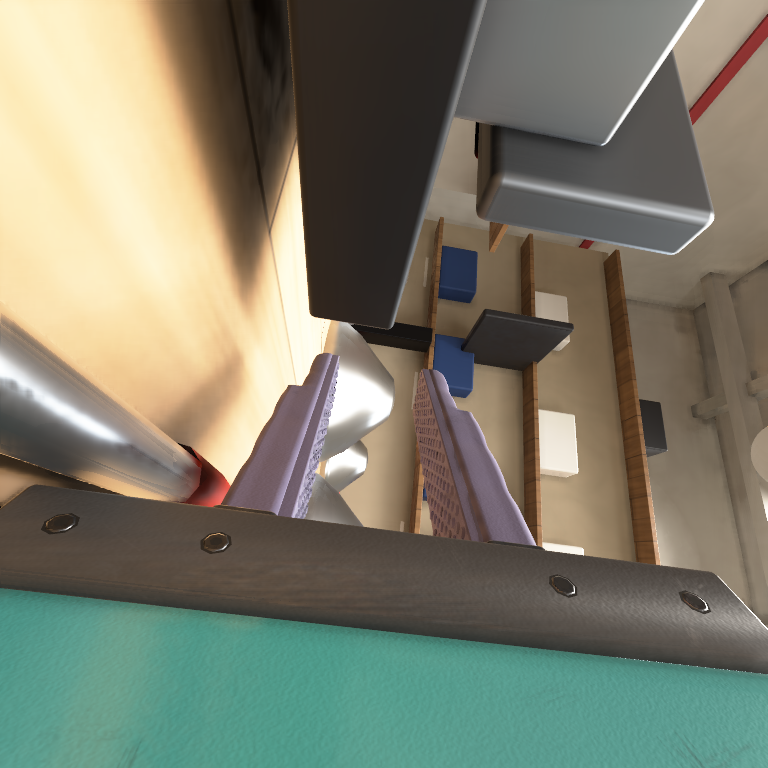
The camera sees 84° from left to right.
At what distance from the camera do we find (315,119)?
107 millimetres

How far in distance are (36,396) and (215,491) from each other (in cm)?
8.4

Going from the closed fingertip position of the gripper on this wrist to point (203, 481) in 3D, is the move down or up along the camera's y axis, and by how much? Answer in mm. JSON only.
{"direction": "down", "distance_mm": 27}

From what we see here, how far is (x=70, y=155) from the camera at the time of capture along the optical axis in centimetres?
7.2

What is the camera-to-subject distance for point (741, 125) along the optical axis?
2.413 m

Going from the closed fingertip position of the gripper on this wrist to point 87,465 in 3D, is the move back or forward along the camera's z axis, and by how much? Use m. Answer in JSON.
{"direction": "back", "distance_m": 0.139}

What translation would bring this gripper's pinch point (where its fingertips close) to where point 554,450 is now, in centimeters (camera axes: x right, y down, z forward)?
(98.1, 38.1, 221.3)

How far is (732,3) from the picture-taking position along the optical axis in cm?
193.1

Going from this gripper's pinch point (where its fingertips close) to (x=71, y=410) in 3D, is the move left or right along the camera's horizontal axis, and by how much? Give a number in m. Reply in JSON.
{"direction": "left", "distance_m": 0.040}

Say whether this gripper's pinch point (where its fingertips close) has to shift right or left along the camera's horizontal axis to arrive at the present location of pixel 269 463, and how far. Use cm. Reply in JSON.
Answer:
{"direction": "left", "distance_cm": 2.6}

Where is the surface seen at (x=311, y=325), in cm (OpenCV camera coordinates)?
(-7.7, -6.2, 44.8)

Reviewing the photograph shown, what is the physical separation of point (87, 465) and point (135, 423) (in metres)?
0.011

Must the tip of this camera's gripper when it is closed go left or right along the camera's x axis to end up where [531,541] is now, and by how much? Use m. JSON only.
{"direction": "right", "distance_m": 0.038}

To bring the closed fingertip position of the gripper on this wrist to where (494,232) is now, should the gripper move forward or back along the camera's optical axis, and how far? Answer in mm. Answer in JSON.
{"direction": "forward", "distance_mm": 2046}

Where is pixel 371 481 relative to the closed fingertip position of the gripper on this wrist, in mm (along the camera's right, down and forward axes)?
(-66, 543, 2146)

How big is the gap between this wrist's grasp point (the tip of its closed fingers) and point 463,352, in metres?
2.441

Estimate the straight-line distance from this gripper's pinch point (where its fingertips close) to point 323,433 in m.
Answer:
0.061

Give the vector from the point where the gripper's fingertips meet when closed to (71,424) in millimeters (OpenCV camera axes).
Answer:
(-41, 6, -149)

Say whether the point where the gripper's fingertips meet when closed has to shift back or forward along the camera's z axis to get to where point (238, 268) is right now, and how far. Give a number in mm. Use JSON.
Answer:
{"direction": "back", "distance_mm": 36}
